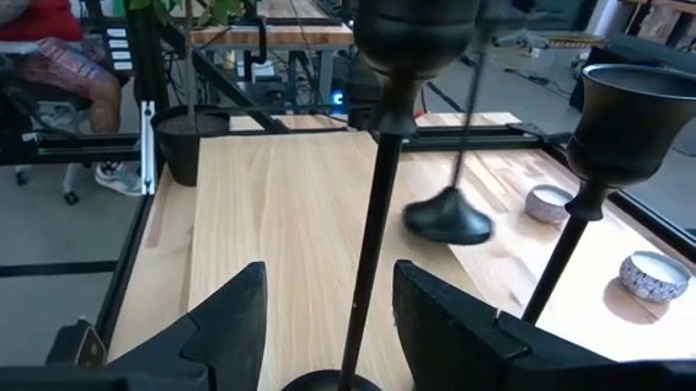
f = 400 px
What left-right shift would put the TCP in line with the candle stick holder at 640,98?
1. right: 8.0 centimetres 2. left: 8.0 centimetres
1.
How far away from the viewer does the candle stick holder at 640,98 sit?
1. 10.6 centimetres 2. 3.4 centimetres 3. 2.0 centimetres 4. 6.0 centimetres
1.
In the tool frame, what's the up-or-down component of the offset to the candle stick holder at 640,98 from the tool axis?
1. down: 4.8 centimetres 2. up: 4.8 centimetres
2.
